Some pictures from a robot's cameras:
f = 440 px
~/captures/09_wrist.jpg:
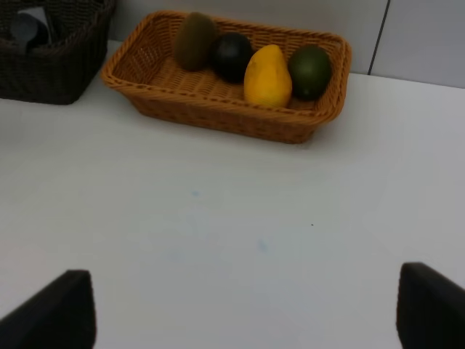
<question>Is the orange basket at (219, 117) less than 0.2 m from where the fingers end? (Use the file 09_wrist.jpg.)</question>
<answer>no</answer>
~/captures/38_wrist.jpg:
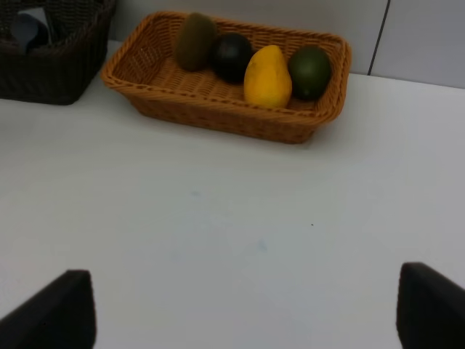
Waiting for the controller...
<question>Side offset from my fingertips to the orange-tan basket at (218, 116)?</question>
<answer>left: 0.009 m</answer>
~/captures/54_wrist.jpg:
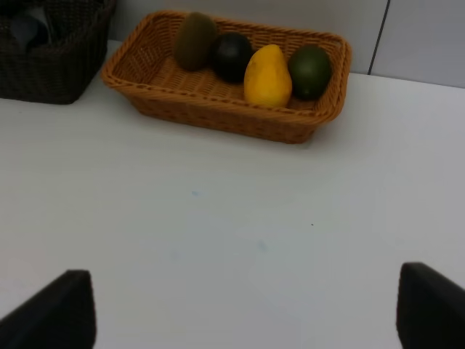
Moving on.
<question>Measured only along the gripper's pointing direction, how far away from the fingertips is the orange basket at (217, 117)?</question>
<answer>approximately 0.441 m</answer>
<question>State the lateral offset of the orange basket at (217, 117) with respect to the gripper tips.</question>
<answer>left: 0.010 m</answer>
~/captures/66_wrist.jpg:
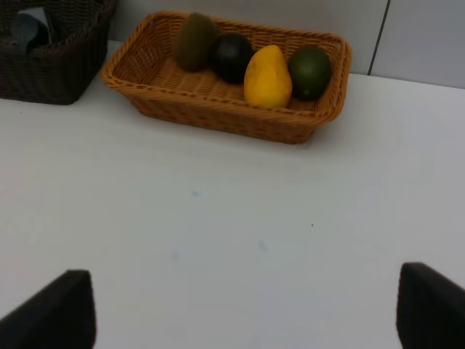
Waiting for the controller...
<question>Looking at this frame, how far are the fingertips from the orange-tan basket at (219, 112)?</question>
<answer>approximately 0.437 m</answer>
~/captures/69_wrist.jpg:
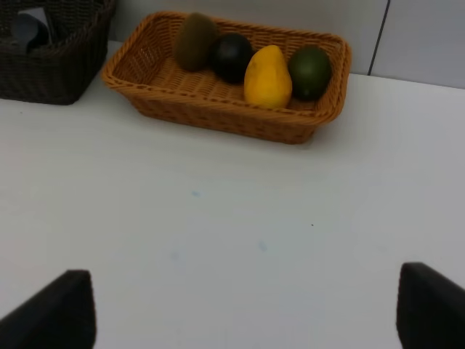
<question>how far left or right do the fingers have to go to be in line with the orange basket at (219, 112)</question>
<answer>left: 0.008 m</answer>
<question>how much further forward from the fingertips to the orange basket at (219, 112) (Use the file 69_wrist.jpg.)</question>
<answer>approximately 0.432 m</answer>
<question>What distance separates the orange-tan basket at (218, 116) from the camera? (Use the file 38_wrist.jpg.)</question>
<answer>approximately 0.551 m</answer>
